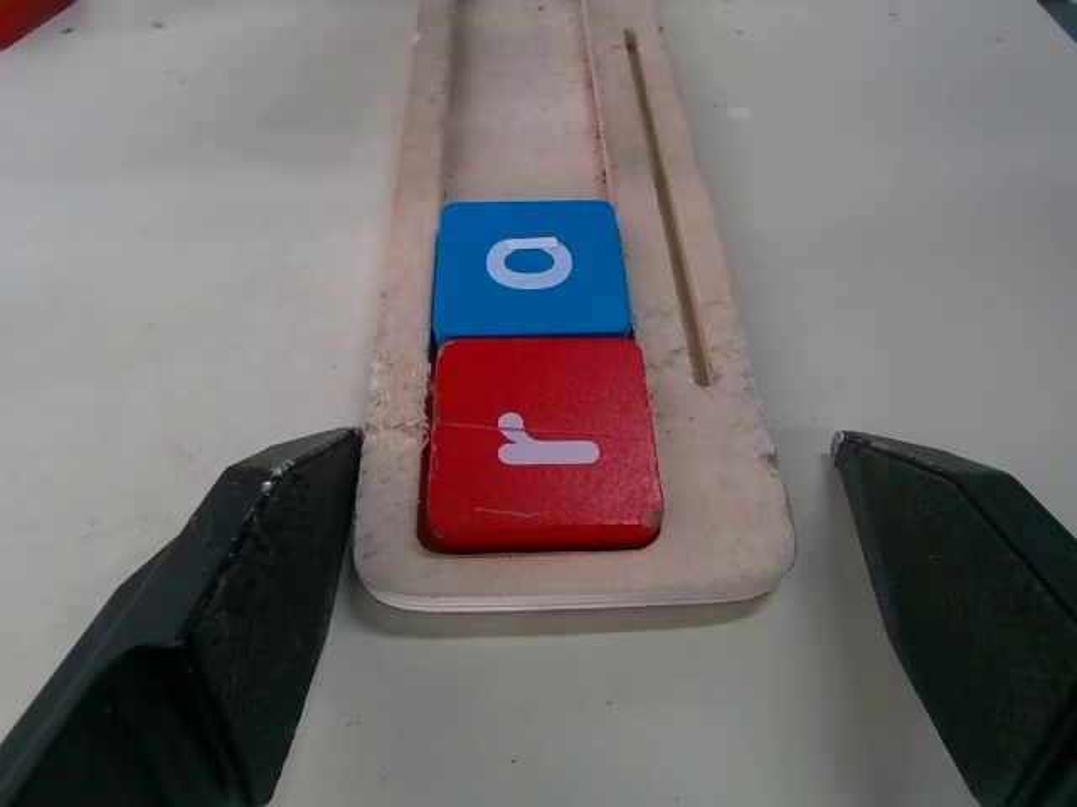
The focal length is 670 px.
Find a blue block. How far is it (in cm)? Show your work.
Location: (525, 268)
Opposite edges: (437, 274), (623, 264)
Apparent size = √((623 - 437)² + (274 - 264)²) = 186 px
Physical size ≈ 3.1 cm
Depth = focal length · physical size / apparent size = 670 · 3.1 / 186 = 11.2 cm
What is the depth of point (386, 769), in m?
0.077
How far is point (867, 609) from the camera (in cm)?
9.0
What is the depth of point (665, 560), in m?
0.088
